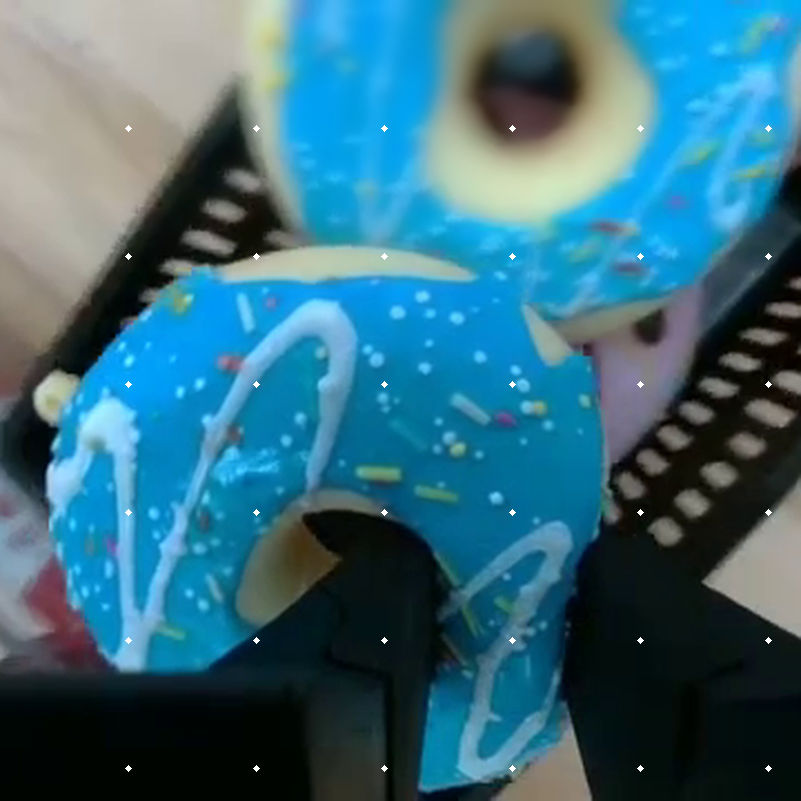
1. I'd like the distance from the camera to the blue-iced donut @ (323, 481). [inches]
3.3 inches
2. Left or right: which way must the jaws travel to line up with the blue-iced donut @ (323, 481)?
left
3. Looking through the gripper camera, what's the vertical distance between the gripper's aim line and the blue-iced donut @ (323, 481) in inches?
up 0.7 inches
